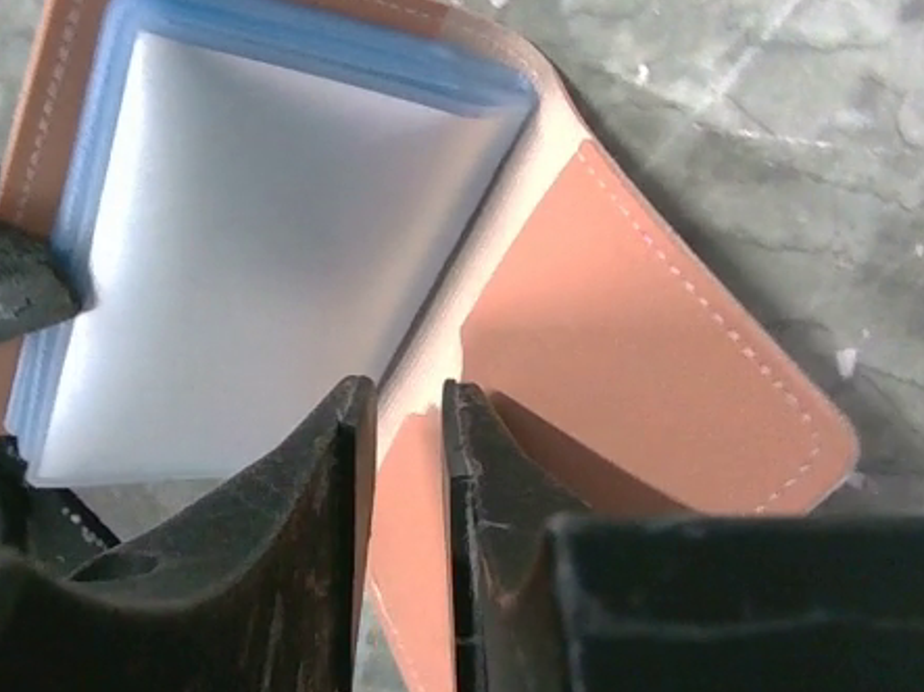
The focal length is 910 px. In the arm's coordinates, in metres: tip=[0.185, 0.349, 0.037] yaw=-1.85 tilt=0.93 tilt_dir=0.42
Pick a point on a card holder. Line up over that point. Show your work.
Card holder: at (658, 401)
Where the gripper would land: (509, 364)
Offset right in the picture ≈ 0.037 m
Offset up in the picture ≈ 0.004 m
Picture right, in the arm's axes = (cos(yaw), sin(yaw)) = (cos(-1.85), sin(-1.85)) = (-0.276, -0.961)
Picture up, in the arm's axes = (-sin(yaw), cos(yaw)) = (0.961, -0.276)
Move = offset right × picture right + offset up × picture up = 0.037 × (-0.276, -0.961) + 0.004 × (0.961, -0.276) = (-0.006, -0.037) m
Goal = tip + move = (0.185, 0.349) + (-0.006, -0.037) = (0.179, 0.312) m
Distance to move = √((-0.006)² + (-0.037)²) = 0.037 m
Lined up before the move (within 0.02 m)? 0.037 ≥ 0.02, so no
